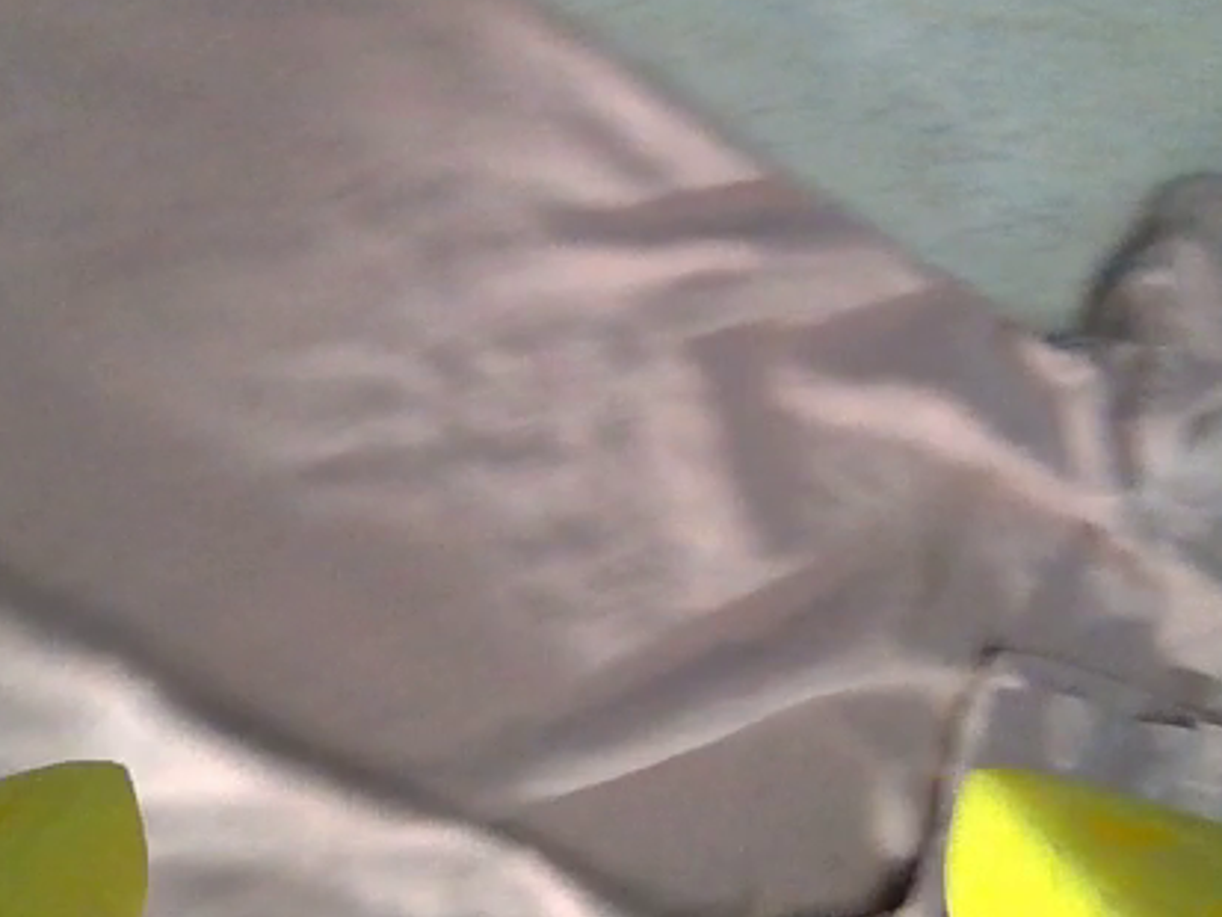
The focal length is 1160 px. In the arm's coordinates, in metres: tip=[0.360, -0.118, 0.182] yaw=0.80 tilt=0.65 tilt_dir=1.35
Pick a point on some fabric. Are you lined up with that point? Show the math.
Fabric: pixel (161, 335)
Going straight down, the gripper lands at: (95, 464)
Gap right in the image ~ 0.015 m
Gap up in the image ~ 0.025 m
Image right, in the arm's axes = (cos(yaw), sin(yaw)) = (cos(0.80), sin(0.80)) = (0.697, 0.717)
Image up, in the arm's axes = (-sin(yaw), cos(yaw)) = (-0.717, 0.697)
Move = gap right * image right + gap up * image up = 0.015 * (0.697, 0.717) + 0.025 * (-0.717, 0.697) = (-0.007, 0.028) m
New position = tip + move = (0.360, -0.118) + (-0.007, 0.028) = (0.353, -0.090) m
Length of the move = sqrt((-0.007)**2 + 0.028**2) = 0.029 m
Lined up (within 0.02 m)? 0.029 >= 0.02, so no
